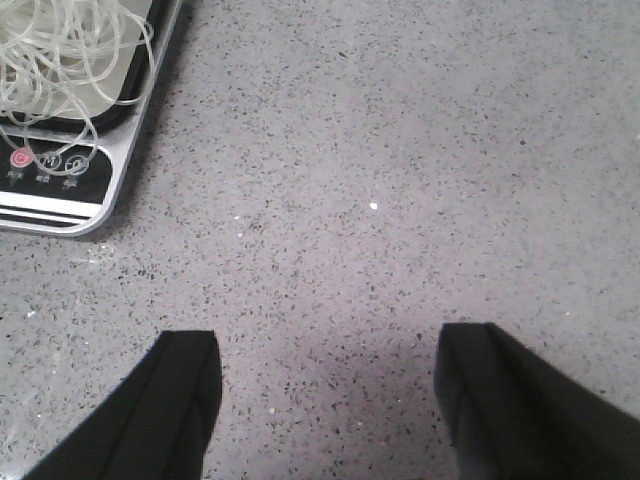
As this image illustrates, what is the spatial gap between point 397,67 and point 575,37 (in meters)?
0.13

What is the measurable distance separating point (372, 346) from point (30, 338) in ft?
0.55

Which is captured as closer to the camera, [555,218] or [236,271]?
[236,271]

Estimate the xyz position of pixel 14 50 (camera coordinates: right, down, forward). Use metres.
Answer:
(-0.165, -0.097, 0.270)

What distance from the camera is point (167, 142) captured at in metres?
0.29

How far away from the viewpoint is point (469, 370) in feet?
0.31

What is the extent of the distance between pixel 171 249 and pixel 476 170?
181 millimetres

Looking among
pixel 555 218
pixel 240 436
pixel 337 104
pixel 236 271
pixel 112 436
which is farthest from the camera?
pixel 337 104

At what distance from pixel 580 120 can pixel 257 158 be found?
204mm

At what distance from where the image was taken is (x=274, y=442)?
228 millimetres

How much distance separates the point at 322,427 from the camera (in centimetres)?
23.2

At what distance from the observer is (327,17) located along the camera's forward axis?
0.34 meters

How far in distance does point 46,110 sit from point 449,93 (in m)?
0.23

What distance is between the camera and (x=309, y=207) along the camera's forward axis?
0.28 m

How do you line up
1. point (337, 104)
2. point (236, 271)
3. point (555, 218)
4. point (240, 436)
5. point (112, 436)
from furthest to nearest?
point (337, 104)
point (555, 218)
point (236, 271)
point (240, 436)
point (112, 436)

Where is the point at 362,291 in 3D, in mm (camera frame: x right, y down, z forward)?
(24, 33, 260)

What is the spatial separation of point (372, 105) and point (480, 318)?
0.14 m

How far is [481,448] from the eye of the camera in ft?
0.27

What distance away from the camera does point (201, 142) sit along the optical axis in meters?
0.29

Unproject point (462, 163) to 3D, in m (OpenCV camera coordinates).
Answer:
(0.087, -0.039, 0.295)

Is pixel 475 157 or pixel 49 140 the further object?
pixel 475 157

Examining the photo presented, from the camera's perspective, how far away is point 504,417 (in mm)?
82

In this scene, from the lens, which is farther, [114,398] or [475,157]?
[475,157]
